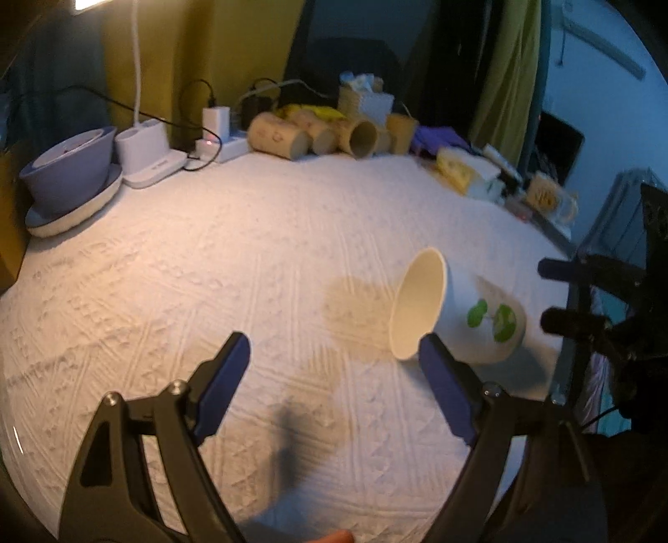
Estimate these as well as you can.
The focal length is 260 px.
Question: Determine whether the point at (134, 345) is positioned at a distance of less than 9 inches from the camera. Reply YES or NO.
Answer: YES

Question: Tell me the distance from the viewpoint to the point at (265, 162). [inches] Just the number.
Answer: 14

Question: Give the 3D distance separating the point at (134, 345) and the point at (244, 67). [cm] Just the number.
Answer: 46

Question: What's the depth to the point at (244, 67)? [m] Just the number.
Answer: 0.33

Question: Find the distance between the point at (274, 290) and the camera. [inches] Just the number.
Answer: 8

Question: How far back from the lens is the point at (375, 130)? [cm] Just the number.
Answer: 42

